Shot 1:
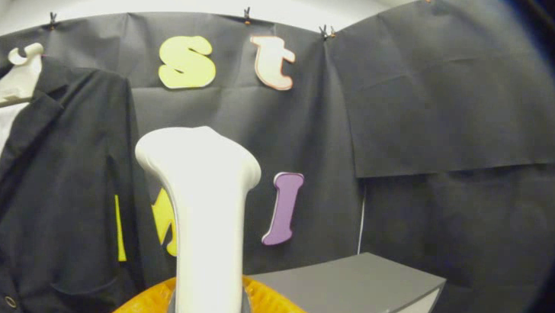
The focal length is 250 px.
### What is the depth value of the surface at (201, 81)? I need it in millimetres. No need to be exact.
769

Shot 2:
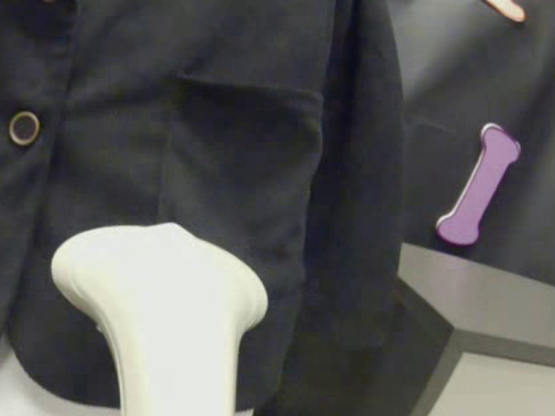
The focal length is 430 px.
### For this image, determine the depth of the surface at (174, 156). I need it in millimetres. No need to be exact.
262

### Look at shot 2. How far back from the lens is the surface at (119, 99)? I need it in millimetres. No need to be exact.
250

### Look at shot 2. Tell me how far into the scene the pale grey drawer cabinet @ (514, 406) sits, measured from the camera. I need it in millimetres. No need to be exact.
278

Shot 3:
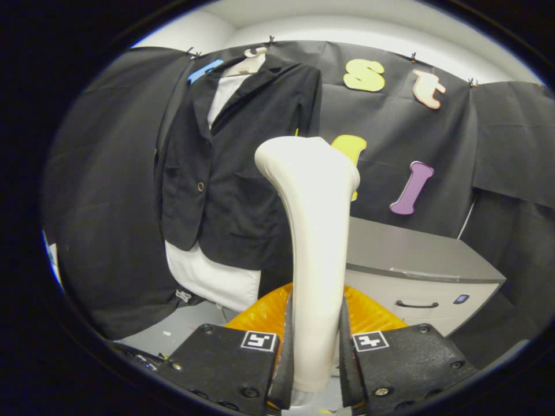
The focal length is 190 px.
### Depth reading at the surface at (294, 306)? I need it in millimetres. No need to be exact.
103

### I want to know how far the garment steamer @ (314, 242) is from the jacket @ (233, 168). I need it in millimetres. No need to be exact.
345

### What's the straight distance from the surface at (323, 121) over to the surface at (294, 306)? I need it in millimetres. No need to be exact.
788

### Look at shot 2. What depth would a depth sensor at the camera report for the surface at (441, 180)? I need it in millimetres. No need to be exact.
825

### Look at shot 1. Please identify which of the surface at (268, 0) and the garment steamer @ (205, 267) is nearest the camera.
garment steamer @ (205, 267)

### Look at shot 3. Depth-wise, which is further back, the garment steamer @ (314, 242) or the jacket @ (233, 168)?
jacket

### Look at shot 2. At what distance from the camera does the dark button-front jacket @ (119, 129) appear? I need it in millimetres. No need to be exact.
251

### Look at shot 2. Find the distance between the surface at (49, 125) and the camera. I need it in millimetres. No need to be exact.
234

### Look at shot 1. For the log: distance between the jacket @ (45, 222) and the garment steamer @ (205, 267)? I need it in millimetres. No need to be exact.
279

